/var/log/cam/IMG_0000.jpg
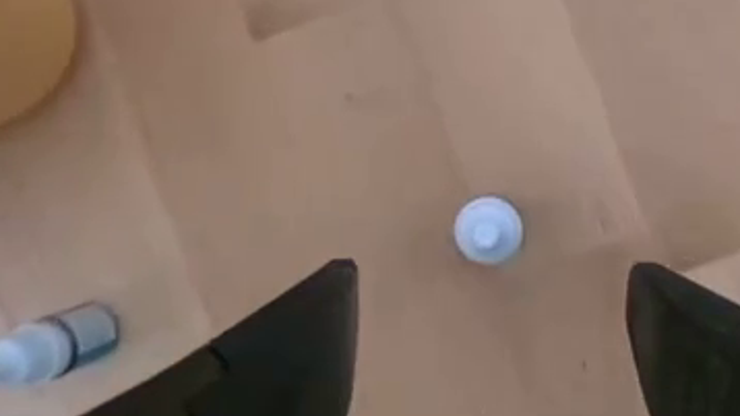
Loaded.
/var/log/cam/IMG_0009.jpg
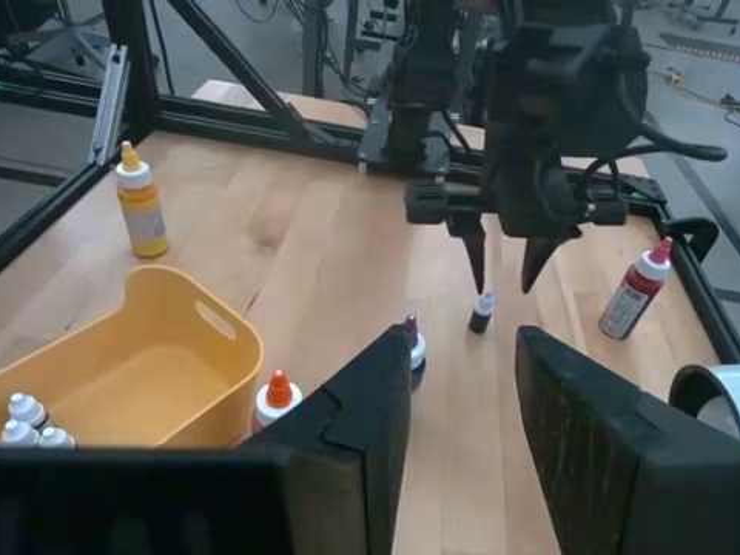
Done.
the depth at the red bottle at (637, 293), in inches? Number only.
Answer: 19.2
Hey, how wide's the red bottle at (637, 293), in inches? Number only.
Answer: 1.4
